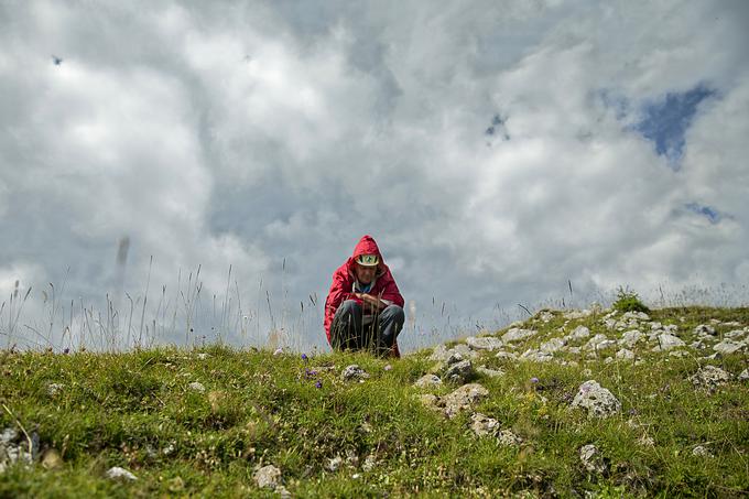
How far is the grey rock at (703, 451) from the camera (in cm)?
556.2
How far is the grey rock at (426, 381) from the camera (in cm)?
692.2
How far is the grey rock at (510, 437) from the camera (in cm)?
535.9
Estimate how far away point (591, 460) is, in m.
5.164
